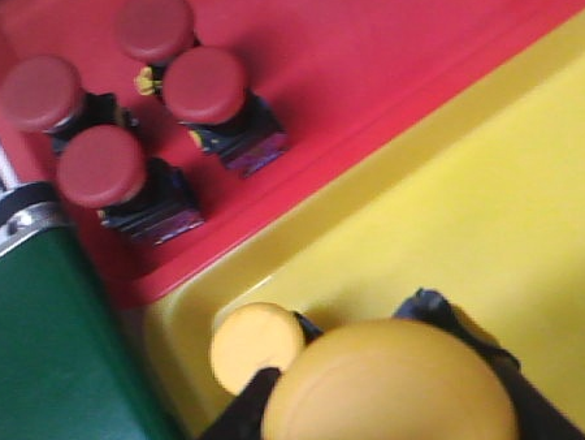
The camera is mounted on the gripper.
Operator: Looking at this photo, what's the depth of the red tray near [356, 37]?
1: 20.1 cm 2: 67.7 cm 3: 124.3 cm 4: 36.9 cm
Robot: 4
Operator: Is the red button near [102, 171] more than 2.3 cm wide, edge to edge?
1: Yes 2: No
Robot: 1
Operator: Work out how far the red button near [102, 171] is from the camera's viewpoint.
1: 17.7 cm 2: 27.8 cm
Robot: 2
